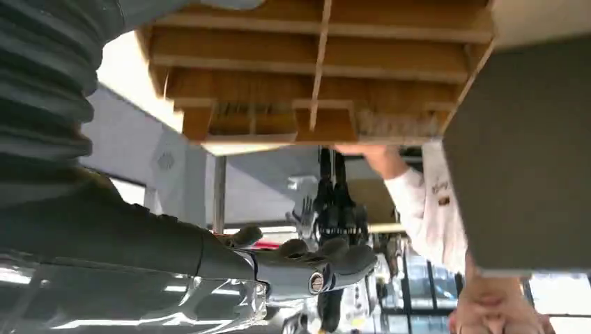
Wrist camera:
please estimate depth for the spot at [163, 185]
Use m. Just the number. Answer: 1.412
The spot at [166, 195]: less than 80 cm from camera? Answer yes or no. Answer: no
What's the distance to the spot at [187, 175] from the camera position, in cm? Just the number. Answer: 142.3
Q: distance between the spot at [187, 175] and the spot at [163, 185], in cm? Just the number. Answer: 12.3
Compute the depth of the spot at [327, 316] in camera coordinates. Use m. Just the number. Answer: 1.883
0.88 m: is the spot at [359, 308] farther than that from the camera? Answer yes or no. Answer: yes
